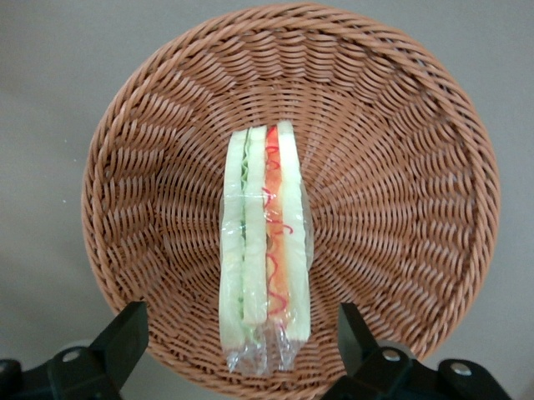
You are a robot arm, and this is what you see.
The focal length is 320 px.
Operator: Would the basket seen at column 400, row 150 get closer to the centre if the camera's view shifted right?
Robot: Yes.
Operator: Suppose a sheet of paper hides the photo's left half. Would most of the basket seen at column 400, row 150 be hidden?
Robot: No.
